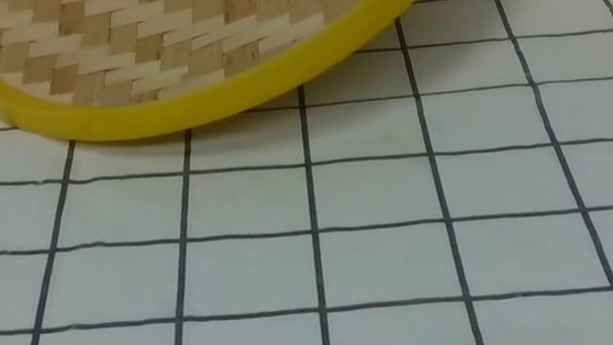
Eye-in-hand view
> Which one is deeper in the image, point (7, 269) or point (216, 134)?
Point (216, 134).
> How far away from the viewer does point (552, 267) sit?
0.340 m.
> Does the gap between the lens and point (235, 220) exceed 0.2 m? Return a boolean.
True
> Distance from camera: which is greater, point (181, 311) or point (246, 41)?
Point (246, 41).
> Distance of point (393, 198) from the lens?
0.373 m.
